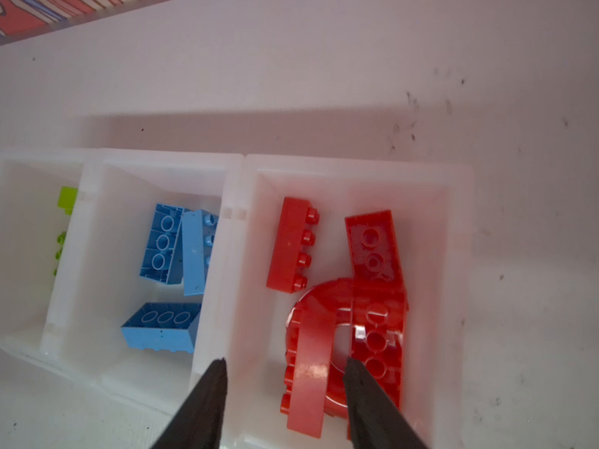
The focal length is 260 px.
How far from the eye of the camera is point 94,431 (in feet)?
0.77

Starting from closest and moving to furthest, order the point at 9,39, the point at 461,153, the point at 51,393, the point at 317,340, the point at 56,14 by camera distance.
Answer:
1. the point at 317,340
2. the point at 461,153
3. the point at 51,393
4. the point at 56,14
5. the point at 9,39

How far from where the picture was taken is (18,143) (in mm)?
329

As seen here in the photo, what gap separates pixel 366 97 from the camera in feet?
0.76

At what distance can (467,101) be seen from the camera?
21.3cm

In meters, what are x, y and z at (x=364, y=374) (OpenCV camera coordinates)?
(0.020, 0.044, 0.083)

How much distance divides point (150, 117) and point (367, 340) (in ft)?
0.99

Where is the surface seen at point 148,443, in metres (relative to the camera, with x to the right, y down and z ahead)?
(-0.136, 0.183, 0.222)

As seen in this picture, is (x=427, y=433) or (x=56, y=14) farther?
(x=56, y=14)

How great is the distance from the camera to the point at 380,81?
0.23 metres

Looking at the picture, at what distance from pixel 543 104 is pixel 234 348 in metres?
0.27

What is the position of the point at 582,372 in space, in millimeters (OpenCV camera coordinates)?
(172, 85, 172)

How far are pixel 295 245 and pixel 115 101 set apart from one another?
0.949ft

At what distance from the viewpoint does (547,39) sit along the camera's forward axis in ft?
0.69

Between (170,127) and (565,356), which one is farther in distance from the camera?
(170,127)

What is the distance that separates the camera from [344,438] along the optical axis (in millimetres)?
170

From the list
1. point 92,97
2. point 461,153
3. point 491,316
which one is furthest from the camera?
point 92,97

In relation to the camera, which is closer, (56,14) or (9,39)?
(56,14)

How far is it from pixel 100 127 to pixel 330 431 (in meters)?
0.37

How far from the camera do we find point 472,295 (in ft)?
0.62

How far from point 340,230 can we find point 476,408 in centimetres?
14.1

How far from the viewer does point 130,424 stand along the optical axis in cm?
22.9

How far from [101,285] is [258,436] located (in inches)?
5.95
